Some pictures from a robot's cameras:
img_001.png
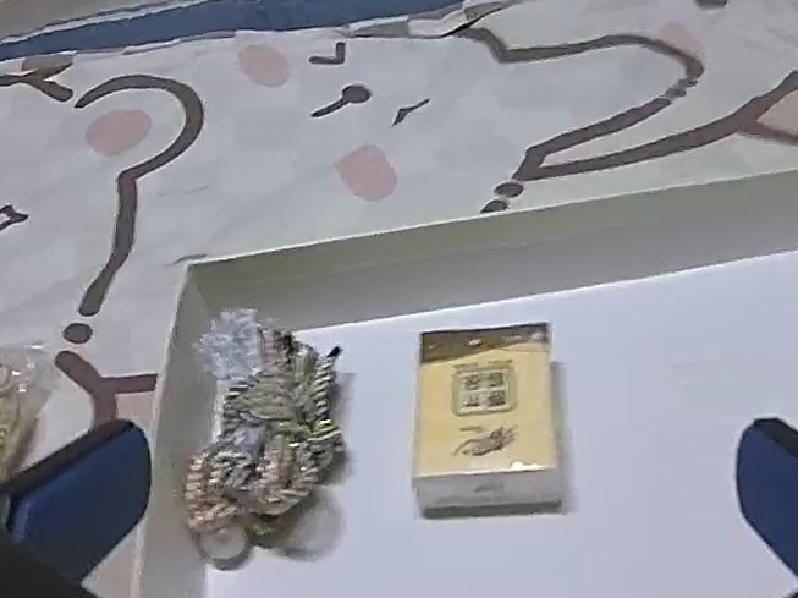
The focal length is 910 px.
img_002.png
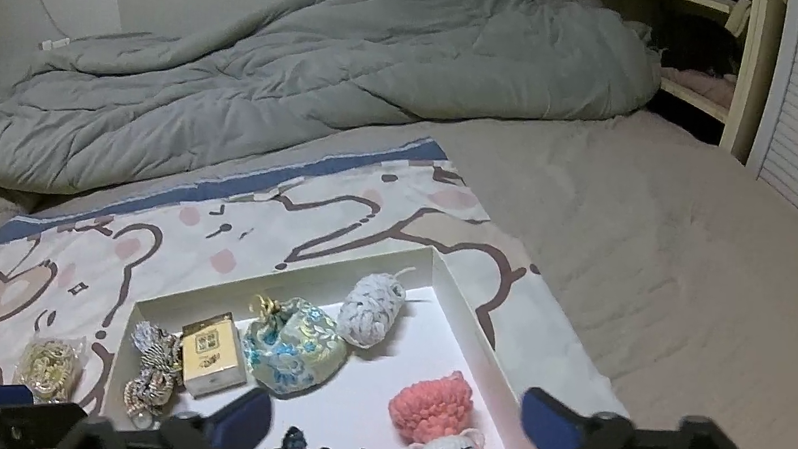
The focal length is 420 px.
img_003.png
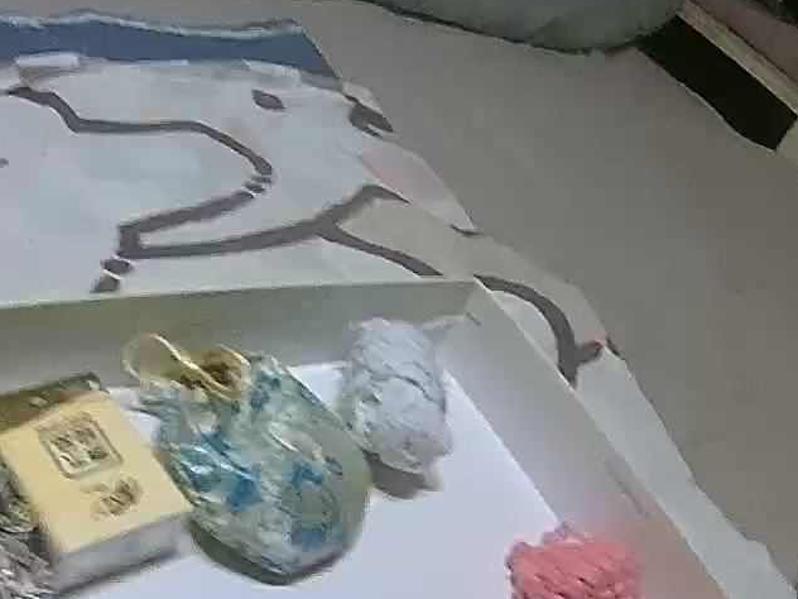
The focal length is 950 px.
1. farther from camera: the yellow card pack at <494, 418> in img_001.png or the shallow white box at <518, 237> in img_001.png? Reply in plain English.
The shallow white box is the farther one.
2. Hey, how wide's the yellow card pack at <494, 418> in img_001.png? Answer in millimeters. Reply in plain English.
I'd say 56 millimeters.
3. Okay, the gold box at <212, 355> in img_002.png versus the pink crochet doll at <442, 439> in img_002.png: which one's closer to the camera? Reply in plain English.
The pink crochet doll is closer.
